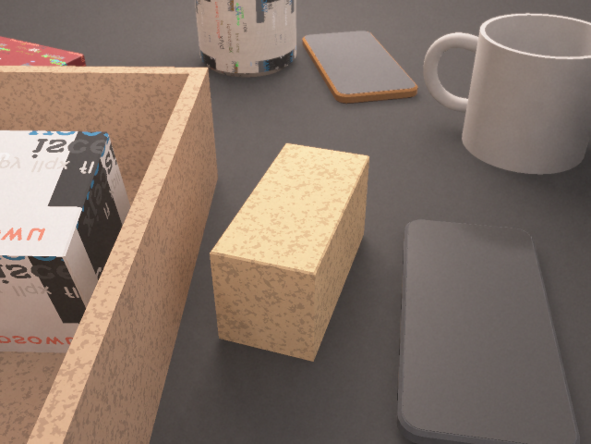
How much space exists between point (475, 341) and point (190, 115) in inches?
6.92

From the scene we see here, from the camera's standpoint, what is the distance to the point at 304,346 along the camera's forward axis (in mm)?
277

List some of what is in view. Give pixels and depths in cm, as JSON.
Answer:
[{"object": "mug", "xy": [523, 92], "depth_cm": 38.3}, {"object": "phone", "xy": [357, 67], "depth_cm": 53.6}]

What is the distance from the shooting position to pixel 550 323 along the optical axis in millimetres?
289

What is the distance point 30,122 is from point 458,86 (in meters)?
0.334

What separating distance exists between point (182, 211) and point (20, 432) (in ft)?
0.384

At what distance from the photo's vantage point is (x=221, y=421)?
0.256m

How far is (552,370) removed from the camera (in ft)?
0.875

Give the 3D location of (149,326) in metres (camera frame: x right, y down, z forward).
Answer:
(-0.057, 0.041, 0.245)

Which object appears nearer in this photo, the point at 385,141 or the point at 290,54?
the point at 385,141

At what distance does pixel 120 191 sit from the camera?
0.295 metres

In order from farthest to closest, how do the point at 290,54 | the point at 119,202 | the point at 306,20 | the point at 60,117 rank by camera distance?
the point at 306,20
the point at 290,54
the point at 60,117
the point at 119,202

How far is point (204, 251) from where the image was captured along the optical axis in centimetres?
34.7

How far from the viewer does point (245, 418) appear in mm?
257

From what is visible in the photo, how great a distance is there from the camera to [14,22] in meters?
0.662

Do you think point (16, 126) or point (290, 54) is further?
point (290, 54)

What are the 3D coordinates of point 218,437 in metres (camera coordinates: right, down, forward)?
(-0.031, 0.086, 0.250)

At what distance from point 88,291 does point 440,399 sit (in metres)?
0.150
